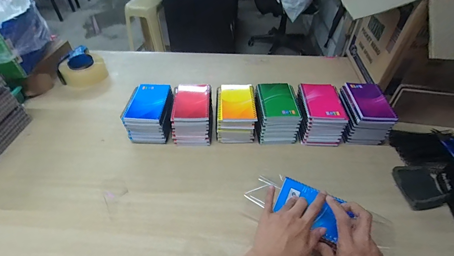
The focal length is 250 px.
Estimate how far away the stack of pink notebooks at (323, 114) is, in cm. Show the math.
Edge pixels: (323, 84), (323, 145)
Actual size: about 15.7 cm
Size in the image = 145 - 84 = 61 px
Depth = focal length * actual size / size in the image = 250 * 15.7 / 61 = 64.3 cm
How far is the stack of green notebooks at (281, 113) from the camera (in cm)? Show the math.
Edge pixels: (278, 83), (278, 144)
Actual size: about 15.6 cm
Size in the image = 144 - 83 = 61 px
Depth = focal length * actual size / size in the image = 250 * 15.6 / 61 = 63.9 cm
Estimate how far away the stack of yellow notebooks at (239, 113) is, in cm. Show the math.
Edge pixels: (236, 84), (236, 143)
Actual size: about 15.0 cm
Size in the image = 143 - 84 = 59 px
Depth = focal length * actual size / size in the image = 250 * 15.0 / 59 = 63.6 cm
